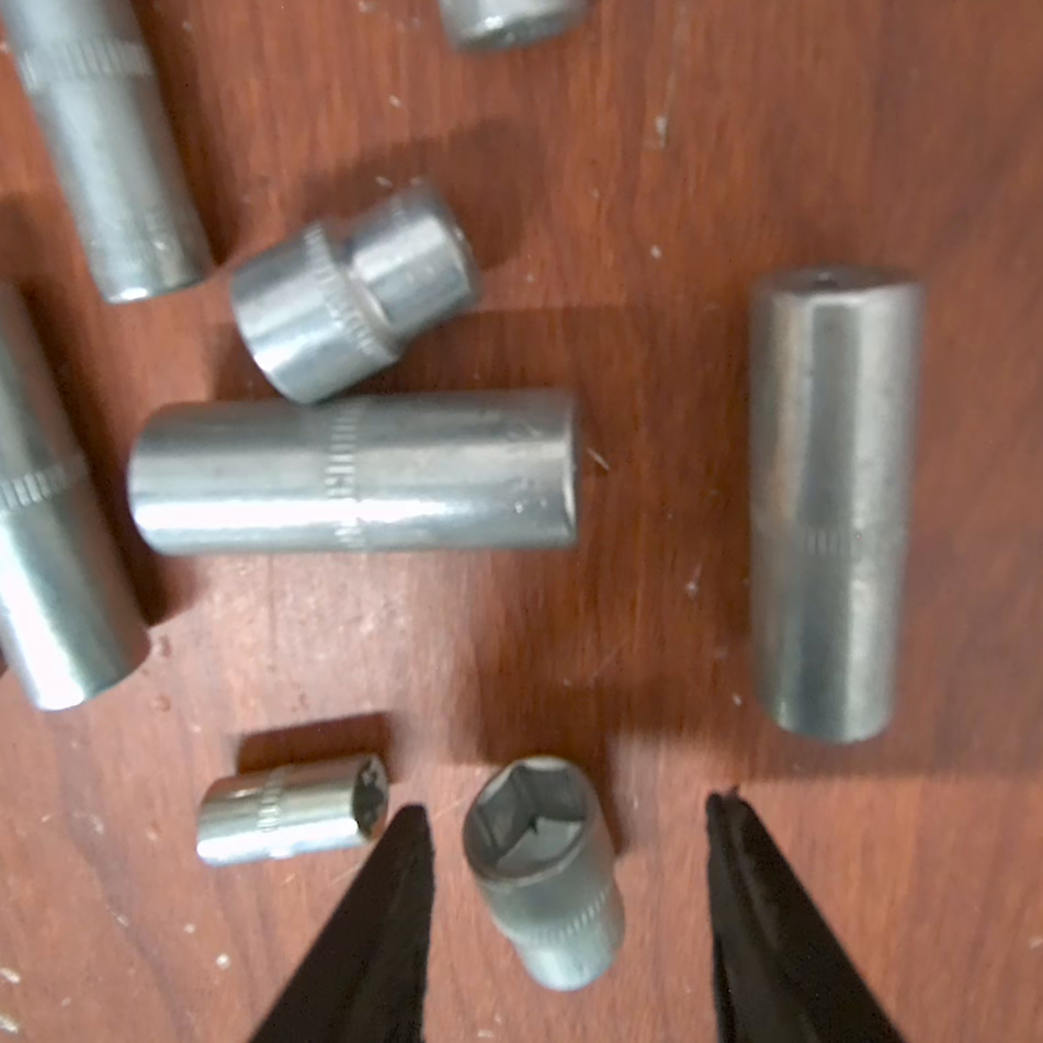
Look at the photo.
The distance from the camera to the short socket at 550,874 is 0.088m.
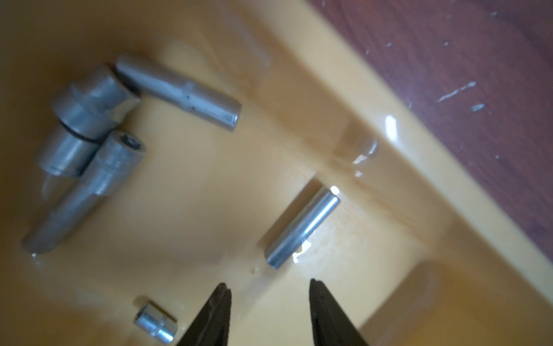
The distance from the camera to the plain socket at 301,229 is 0.103m.
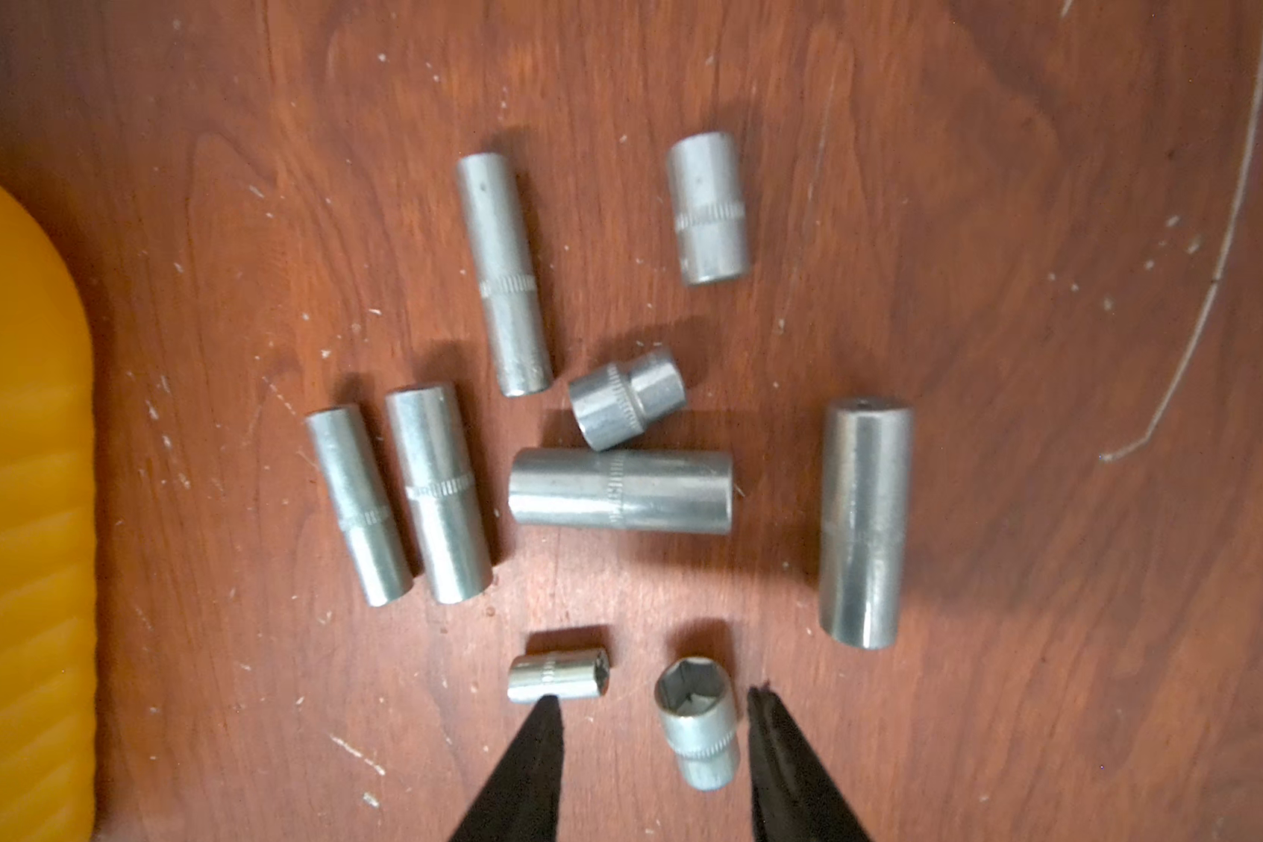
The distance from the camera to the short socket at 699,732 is 0.110m.
